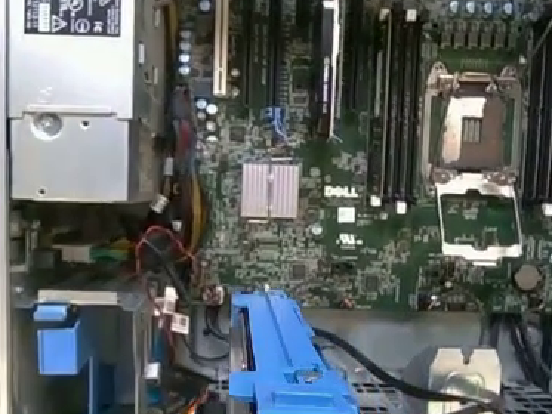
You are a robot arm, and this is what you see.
In three-dimensional space, how far apart are pixel x=130, y=231 and pixel x=453, y=36? Tell me briefly. -> Estimated: 0.286 m.
In three-dimensional space, how far apart are pixel x=352, y=138 and pixel x=533, y=8? Tell me briefly. -> Estimated: 0.171 m.
In three-dimensional space, how far apart are pixel x=469, y=147 and pixel x=194, y=42? Tell me briefly. -> Estimated: 0.229 m.
Is pixel x=130, y=231 nearer the camera than pixel x=469, y=147 is? Return a boolean. -> True
Can you tell how far pixel x=194, y=42 is from the camera? Tell me briefly. -> Somewhere near 0.447 m.
Depth reading at pixel x=453, y=36? Tell me briefly. -> 0.462 m, roughly.
Range to pixel x=281, y=404? Answer in a sentence. -> It's 0.105 m away.
